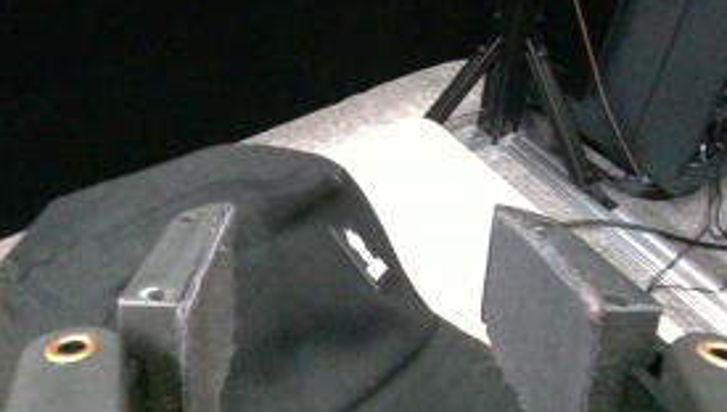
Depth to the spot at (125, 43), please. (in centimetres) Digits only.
100.9
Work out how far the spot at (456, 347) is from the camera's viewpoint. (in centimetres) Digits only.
42.1
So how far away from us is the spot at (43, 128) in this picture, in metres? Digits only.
1.020
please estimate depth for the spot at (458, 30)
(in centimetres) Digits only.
144.3
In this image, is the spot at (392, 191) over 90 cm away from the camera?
no
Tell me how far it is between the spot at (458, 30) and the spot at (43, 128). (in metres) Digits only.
0.976
